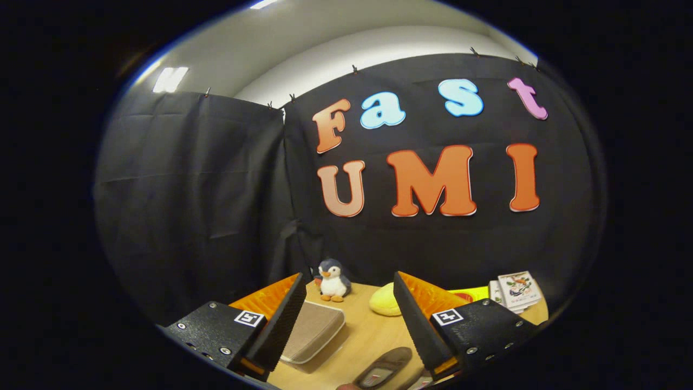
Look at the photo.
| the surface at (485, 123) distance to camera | 19in. |
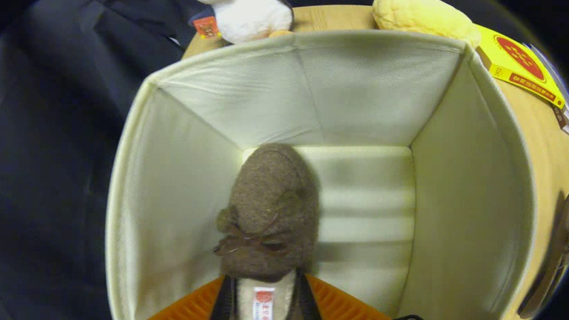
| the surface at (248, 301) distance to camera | 4in. |
